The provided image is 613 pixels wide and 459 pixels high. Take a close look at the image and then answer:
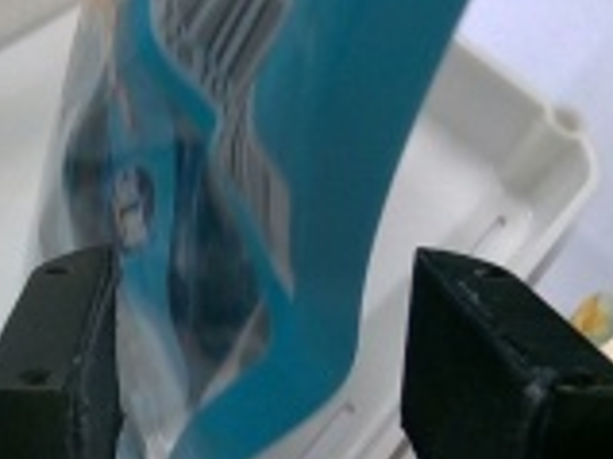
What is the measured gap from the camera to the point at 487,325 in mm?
90

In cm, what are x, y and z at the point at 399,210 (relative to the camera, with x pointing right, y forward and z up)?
(3.4, 32.8, 0.7)

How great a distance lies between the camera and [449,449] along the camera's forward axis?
97 millimetres

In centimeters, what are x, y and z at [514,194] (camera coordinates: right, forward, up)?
(8.1, 35.1, 1.3)

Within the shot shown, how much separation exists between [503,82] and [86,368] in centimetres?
28.5

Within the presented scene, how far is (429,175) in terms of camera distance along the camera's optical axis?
13.57 inches

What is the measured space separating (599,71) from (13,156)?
0.946ft

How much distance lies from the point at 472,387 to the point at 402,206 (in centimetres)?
24.0

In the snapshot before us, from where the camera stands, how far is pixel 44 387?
2.84 inches

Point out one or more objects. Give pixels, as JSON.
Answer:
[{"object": "blue snack pouch", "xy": [271, 90]}]

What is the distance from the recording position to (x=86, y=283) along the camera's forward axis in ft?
0.311

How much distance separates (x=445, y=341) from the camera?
0.324ft

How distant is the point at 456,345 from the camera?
0.313ft

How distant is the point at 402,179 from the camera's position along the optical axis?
1.109 feet
